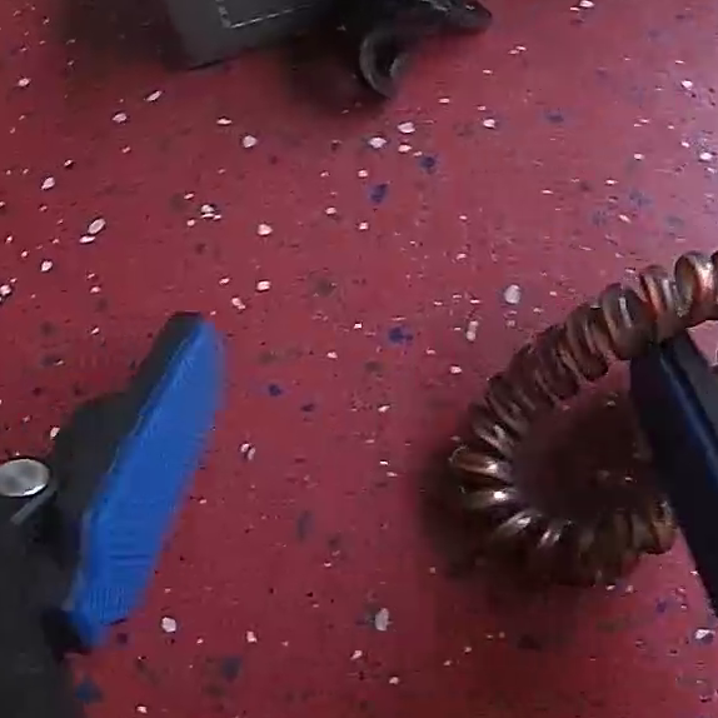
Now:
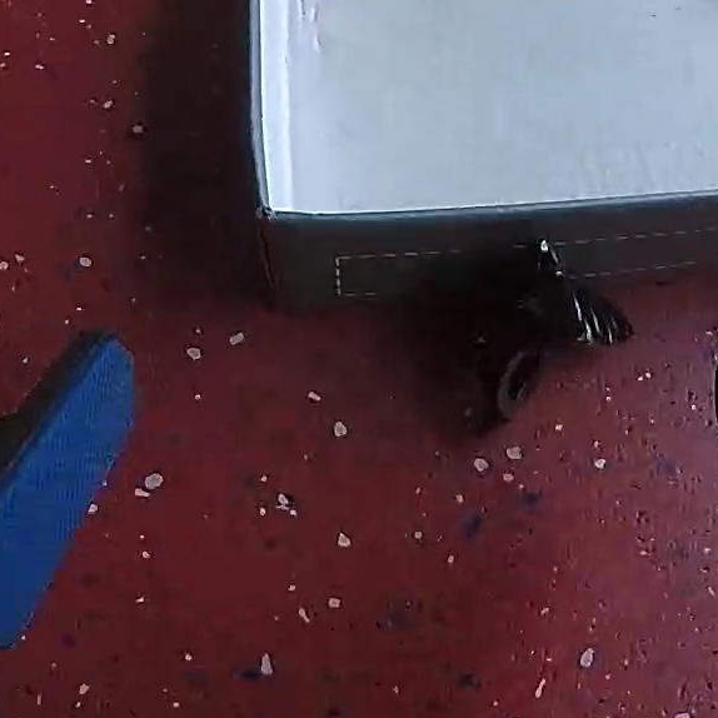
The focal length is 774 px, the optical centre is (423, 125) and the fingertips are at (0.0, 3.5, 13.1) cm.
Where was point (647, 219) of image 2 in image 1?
out of view
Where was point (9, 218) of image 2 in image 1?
out of view
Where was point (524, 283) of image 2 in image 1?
out of view
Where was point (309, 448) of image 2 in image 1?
[224, 163]
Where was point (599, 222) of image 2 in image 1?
out of view
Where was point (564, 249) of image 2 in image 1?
out of view
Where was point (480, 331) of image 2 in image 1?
[341, 22]
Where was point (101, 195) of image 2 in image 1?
[31, 32]
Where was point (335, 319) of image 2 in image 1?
[232, 60]
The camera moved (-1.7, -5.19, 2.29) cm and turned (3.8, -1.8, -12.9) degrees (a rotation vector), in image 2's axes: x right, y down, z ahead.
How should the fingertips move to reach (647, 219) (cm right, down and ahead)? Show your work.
Same point in image 1: out of view, so can't triangulate
Estimated depth ~ 13.8 cm
Right of the camera = (x - centre x) * depth / focal length = (647 - 423) * 13.8 / 774 = 4.0 cm
Down from the camera = (y - centre y) * depth / focal length = (219 - 125) * 13.8 / 774 = 1.7 cm
From the fingertips = (right, down, depth) - fingertips = (4.0, 1.7, 13.8) - (0.0, 3.5, 13.1) = (4.0, -1.8, 0.7) cm
Is that point where the fingertips would close? maybe
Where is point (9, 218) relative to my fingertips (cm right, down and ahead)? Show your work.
Same point in image 1: out of view, so can't triangulate
Estimated depth ~ 16.6 cm
Right of the camera ~ -10.0 cm
Down from the camera ~ 2.2 cm
From the fingertips = (right, down, depth) - fingertips = (-10.0, 2.2, 16.6) - (0.0, 3.5, 13.1) = (-10.0, -1.3, 3.5) cm
Is that point where the fingertips would close? no
